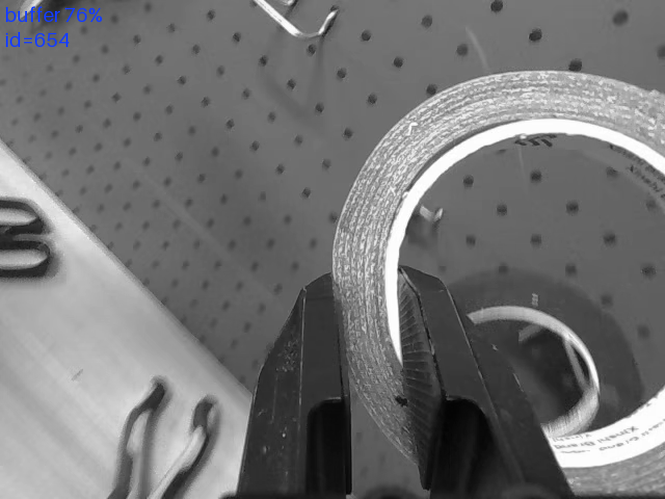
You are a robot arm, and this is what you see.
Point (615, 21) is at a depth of 0.175m.
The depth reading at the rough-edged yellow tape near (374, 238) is 0.098m.
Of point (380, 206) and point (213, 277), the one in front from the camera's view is point (380, 206).
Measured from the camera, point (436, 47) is 0.205m away.
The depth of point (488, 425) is 0.058m.
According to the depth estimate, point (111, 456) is 0.268m from the camera.
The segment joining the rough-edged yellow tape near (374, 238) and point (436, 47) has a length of 0.152m.
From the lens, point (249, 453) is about 0.057m away.
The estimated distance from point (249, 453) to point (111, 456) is 0.272m.
